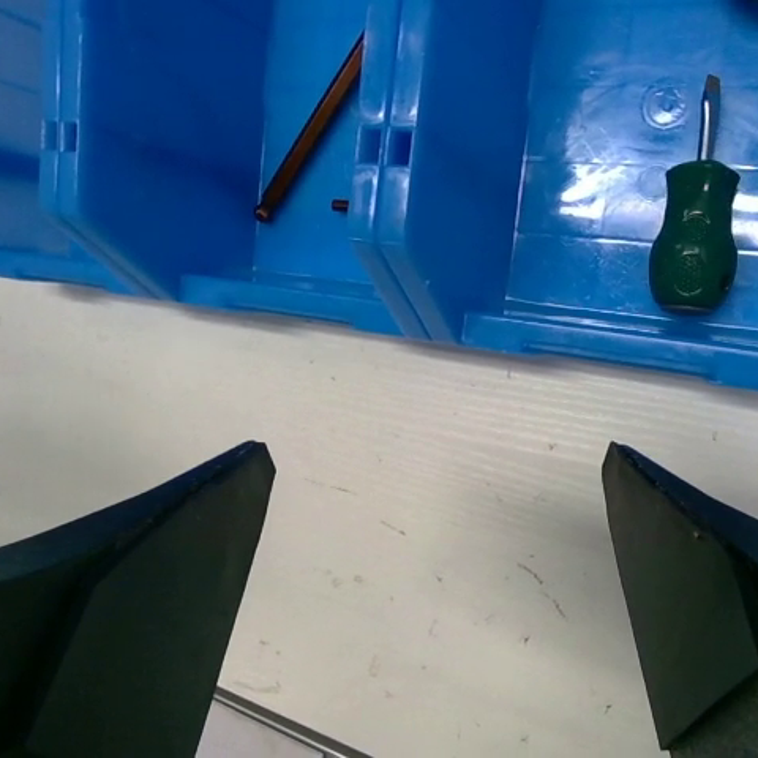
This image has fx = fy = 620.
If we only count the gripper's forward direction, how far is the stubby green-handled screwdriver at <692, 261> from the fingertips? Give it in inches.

4.5 in.

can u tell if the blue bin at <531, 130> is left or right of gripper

Right.

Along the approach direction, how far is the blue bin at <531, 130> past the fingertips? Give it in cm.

19.6 cm.

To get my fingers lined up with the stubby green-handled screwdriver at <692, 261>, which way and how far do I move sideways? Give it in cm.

9.7 cm right.

